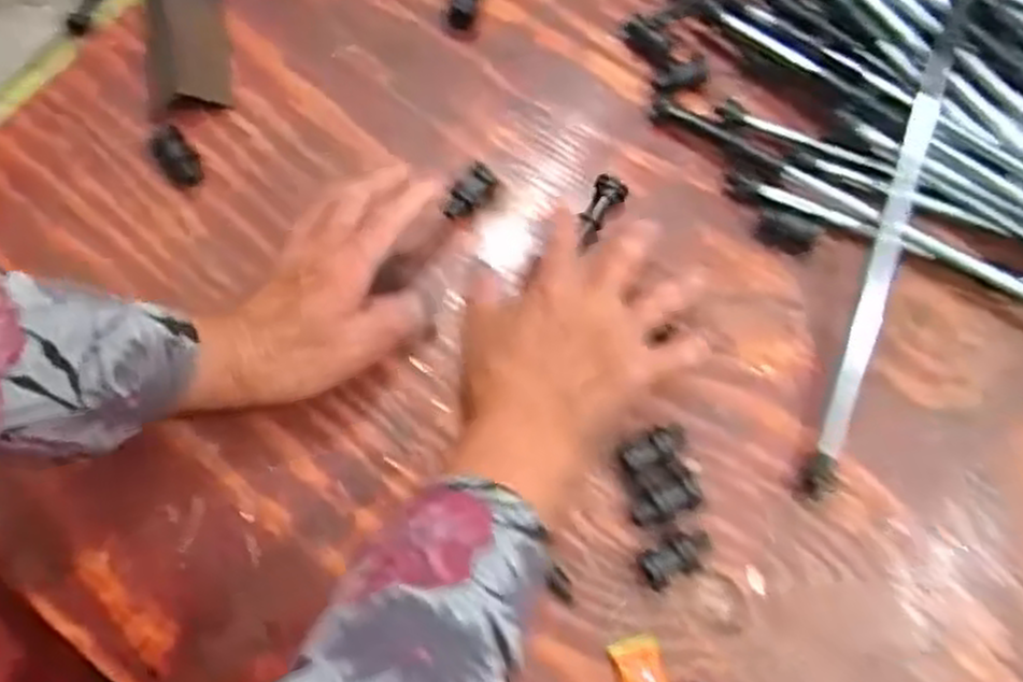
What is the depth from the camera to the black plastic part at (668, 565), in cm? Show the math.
Opposite edges: (640, 575), (709, 538)
True span parallel to the image plane ~ 4.1 cm
Apparent span = sqrt((709 - 640)**2 + (575 - 538)**2) = 78 px
Focal length ~ 840 px
Distance = focal length * true span / apparent span = 840 * 4.1 / 78 = 44.2 cm
